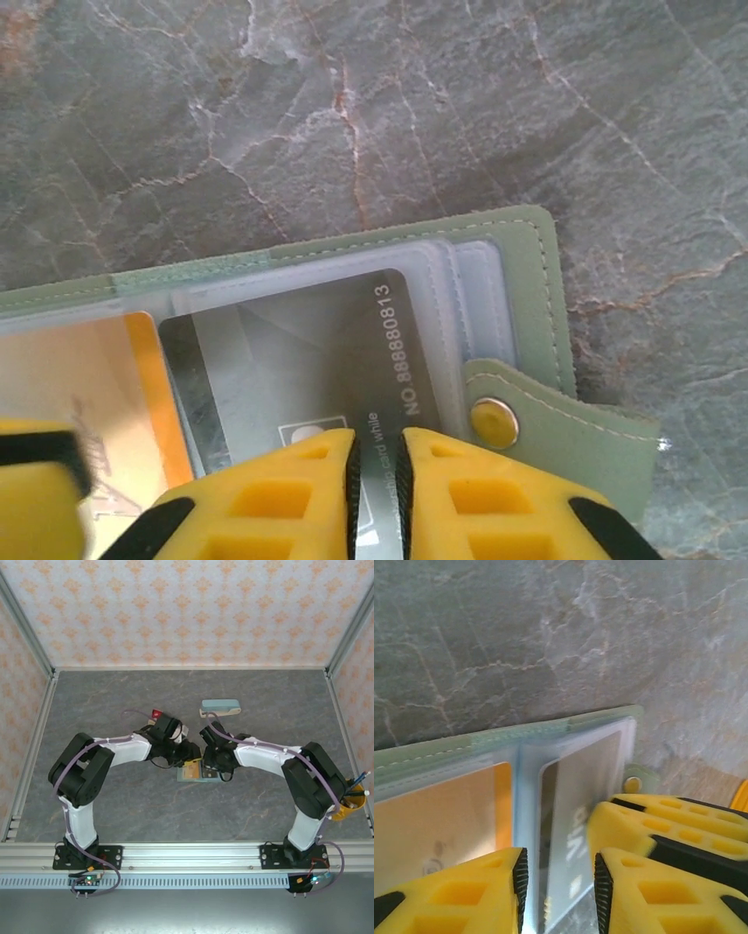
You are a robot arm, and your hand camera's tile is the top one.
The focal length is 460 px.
**In this image, is the point at (x=686, y=358) over 2 inches away from the camera?**
yes

**Find the distance between the point at (x=326, y=22) and the dark grey card at (x=293, y=362). Roughly is fine.**
3 inches

**Compute the depth of the dark grey card at (x=293, y=362) in camera coordinates. Roughly is fine.**
4 inches

**Could you check if the point at (x=427, y=190) is closer to the camera than 5 inches?**
yes

**How far does the point at (x=146, y=330) lie from the point of view of this shot? Roughly is fine.**
4 inches

